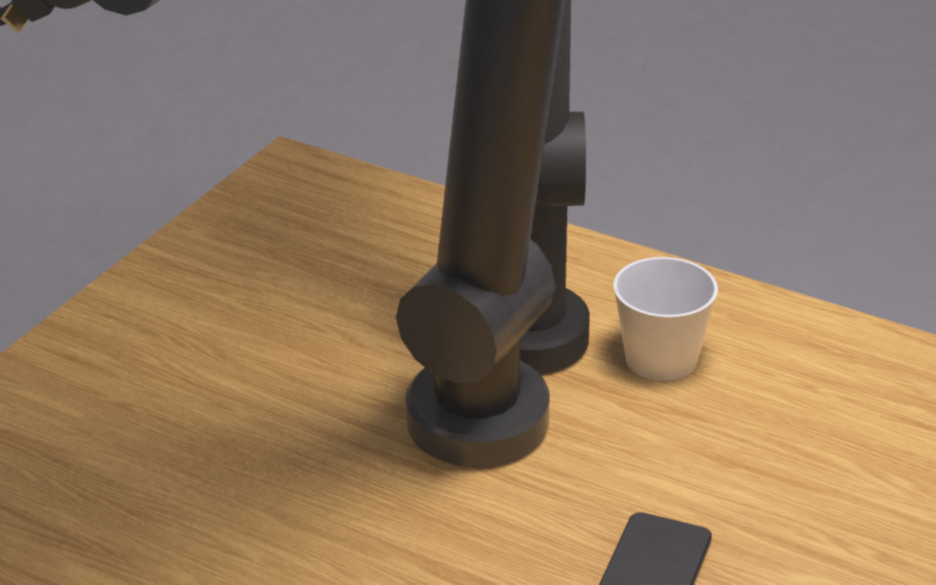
- distance from camera to point x=578, y=348: 1.7 m
- range to point x=418, y=349: 1.6 m
- point x=646, y=514 camera distance: 1.6 m
- the cup at x=663, y=335 camera distance: 1.7 m
